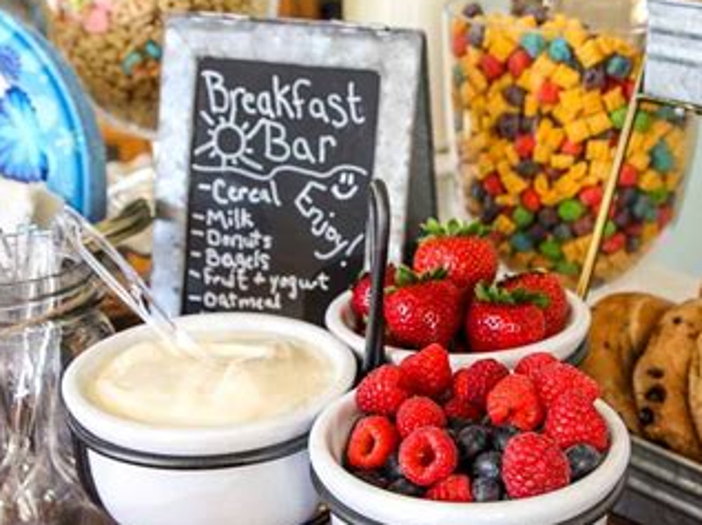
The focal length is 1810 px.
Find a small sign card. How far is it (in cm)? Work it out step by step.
Pixel: (282, 160)
Edges: (193, 313), (359, 27)
Size in the image = sqrt((359 - 193)**2 + (313 - 27)**2) = 331 px
Actual size ~ 17.2 cm
Distance = focal length * actual size / size in the image = 1810 * 17.2 / 331 = 94.1 cm
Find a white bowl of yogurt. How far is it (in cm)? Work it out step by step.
Pixel: (207, 428)
Edges: (78, 466), (351, 384)
Size in the image = sqrt((351 - 78)**2 + (466 - 384)**2) = 285 px
Actual size ~ 12.0 cm
Distance = focal length * actual size / size in the image = 1810 * 12.0 / 285 = 76.2 cm
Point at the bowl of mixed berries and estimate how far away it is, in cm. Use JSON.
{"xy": [468, 490], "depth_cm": 68.8}
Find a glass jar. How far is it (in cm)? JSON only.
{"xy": [559, 136], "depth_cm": 97.0}
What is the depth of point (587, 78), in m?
0.952
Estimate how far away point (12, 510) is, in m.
0.838
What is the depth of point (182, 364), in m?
0.800
